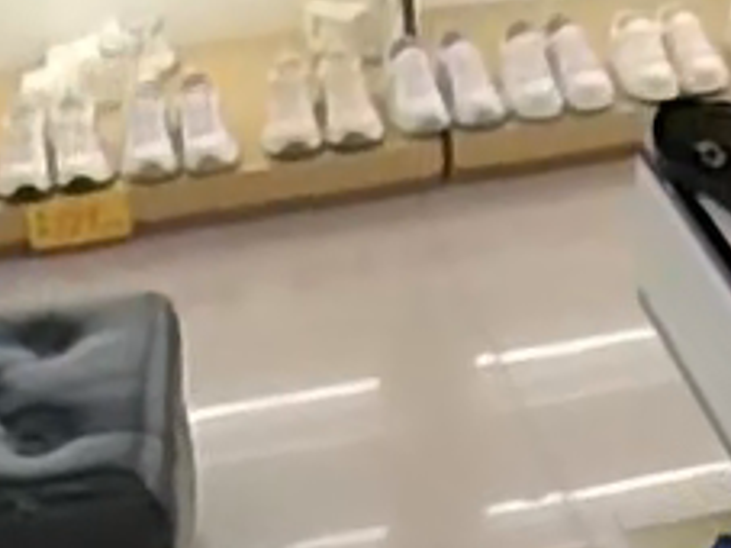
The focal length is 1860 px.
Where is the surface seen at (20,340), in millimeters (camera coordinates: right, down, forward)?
(-410, 79, 2247)

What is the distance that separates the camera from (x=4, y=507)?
2031 millimetres

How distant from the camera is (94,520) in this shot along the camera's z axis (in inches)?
81.47

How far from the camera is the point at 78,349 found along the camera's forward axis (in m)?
2.22

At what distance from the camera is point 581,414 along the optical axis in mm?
2611

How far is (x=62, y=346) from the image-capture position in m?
2.23

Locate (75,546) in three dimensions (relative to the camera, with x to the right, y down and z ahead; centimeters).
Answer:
(-31.8, 30.0, 206.9)

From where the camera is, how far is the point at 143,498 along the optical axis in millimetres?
2083

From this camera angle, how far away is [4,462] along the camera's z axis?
2.04 metres

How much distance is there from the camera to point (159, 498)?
208.4 centimetres

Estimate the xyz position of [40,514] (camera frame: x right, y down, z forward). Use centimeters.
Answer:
(-35.0, 25.9, 203.1)

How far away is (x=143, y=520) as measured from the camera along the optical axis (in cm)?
209.4
